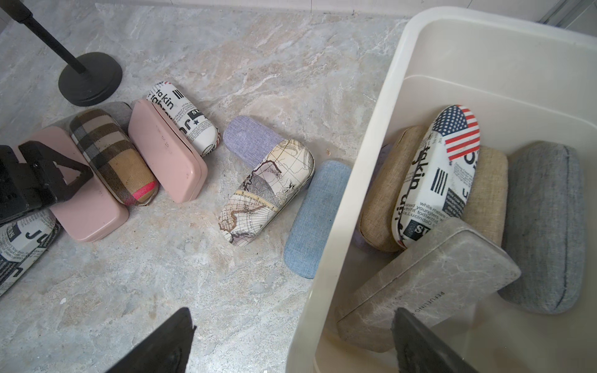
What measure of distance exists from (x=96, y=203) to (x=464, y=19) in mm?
467

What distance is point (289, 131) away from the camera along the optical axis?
364 millimetres

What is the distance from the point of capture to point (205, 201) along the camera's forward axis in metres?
0.333

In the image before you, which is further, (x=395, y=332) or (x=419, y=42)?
(x=419, y=42)

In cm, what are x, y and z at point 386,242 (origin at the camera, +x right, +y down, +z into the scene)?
(10.6, 4.6, 22.9)

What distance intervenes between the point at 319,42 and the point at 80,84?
1.554 ft

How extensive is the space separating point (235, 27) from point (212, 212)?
383mm

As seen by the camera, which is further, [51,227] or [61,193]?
[51,227]

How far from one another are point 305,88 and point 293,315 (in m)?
0.354

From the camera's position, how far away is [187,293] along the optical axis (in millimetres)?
295

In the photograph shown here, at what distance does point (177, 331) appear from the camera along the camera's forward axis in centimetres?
8.1

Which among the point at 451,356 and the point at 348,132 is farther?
the point at 348,132

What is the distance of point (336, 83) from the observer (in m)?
0.388

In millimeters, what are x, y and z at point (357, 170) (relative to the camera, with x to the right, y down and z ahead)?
(46, -17, 143)

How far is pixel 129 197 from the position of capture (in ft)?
1.020

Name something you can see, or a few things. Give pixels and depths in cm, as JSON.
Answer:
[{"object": "lavender case", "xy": [249, 135], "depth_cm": 32.4}, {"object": "storage box", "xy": [355, 181], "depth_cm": 14.1}]

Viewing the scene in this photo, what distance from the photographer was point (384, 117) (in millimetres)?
153

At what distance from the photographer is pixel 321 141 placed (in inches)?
13.94
